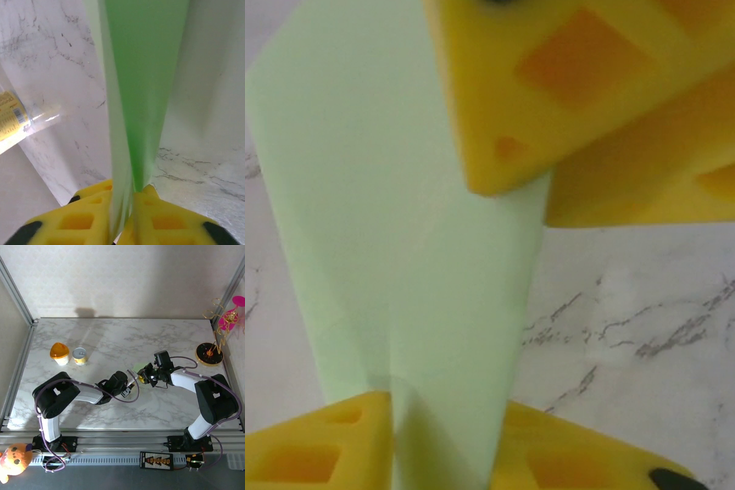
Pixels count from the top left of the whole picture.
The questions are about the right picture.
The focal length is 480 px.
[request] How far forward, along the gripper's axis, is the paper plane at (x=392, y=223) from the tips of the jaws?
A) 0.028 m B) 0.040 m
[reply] A
